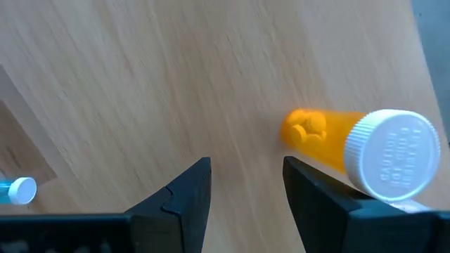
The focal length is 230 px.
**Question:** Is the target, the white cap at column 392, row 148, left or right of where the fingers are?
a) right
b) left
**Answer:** a

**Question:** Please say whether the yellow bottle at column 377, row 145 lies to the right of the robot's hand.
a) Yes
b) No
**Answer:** a

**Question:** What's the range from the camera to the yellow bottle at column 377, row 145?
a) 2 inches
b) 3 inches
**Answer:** a

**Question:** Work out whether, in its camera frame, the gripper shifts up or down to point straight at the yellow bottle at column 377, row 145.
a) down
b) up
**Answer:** b

